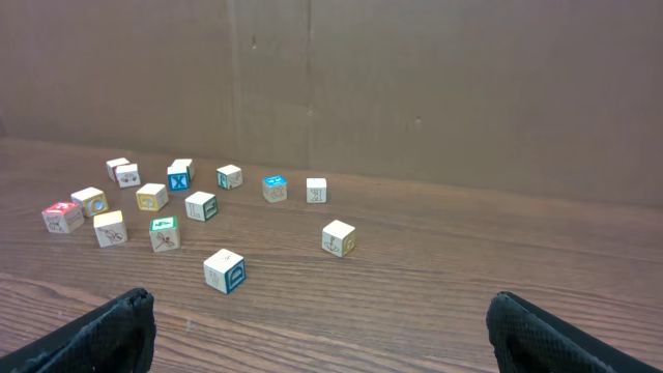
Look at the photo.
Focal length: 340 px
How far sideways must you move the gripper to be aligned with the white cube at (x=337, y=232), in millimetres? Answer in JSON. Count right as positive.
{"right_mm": 9}
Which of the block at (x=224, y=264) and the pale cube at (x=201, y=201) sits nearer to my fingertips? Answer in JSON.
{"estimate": "block"}
